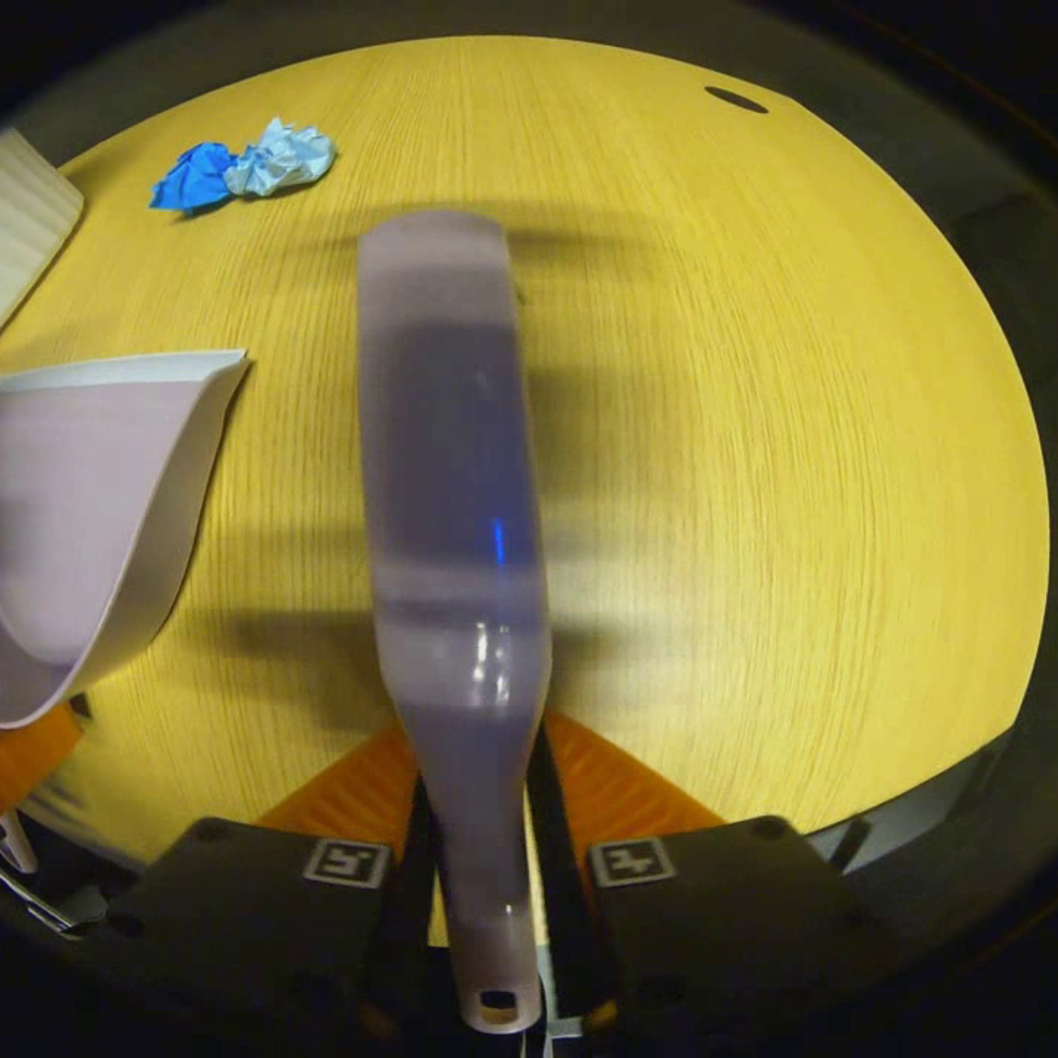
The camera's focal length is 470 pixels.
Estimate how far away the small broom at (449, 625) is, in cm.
9.2
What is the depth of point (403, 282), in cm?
8.5
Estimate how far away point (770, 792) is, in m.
0.13
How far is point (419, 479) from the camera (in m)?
0.09
